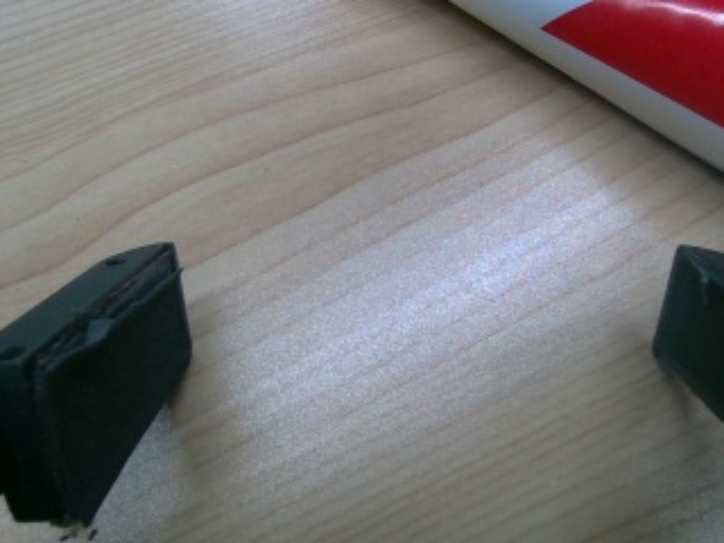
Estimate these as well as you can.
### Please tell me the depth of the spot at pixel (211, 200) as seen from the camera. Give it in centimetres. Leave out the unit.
11

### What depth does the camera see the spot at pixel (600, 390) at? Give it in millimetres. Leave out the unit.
96

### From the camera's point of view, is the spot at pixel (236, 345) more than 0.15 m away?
No

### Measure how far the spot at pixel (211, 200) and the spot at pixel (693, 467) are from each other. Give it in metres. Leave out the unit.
0.11

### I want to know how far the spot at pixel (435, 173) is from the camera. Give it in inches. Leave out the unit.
5

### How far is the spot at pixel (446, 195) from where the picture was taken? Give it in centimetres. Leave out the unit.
11

